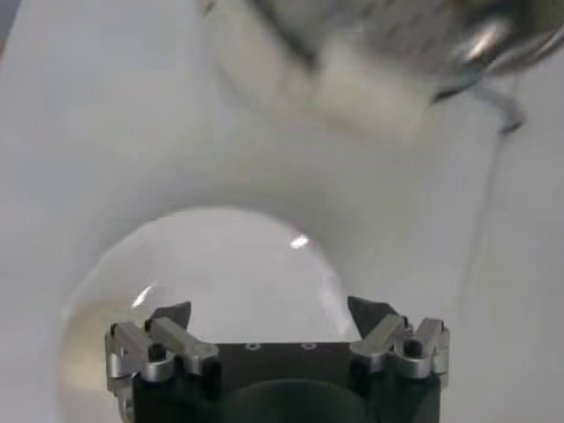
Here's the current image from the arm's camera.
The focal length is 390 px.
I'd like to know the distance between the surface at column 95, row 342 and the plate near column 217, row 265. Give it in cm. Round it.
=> 14 centimetres
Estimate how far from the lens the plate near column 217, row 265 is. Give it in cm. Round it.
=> 41 centimetres
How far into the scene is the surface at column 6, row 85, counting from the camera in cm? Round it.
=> 35 centimetres
